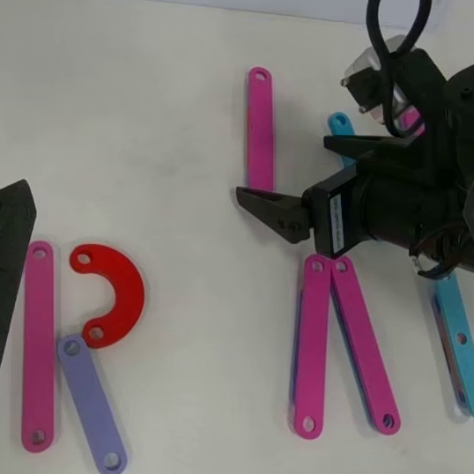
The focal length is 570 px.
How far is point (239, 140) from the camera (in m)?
0.454
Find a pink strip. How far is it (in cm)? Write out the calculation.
Pixel: (38, 379)
Edge pixels: (37, 452), (40, 241)
Apparent size = √((40 − 37)² + (452 − 241)²) = 211 px
True size ≈ 12.8 cm
Depth = focal length × true size ÷ apparent size = 570 × 12.8 ÷ 211 = 34.6 cm
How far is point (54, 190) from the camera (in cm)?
39.3
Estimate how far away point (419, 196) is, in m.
0.339
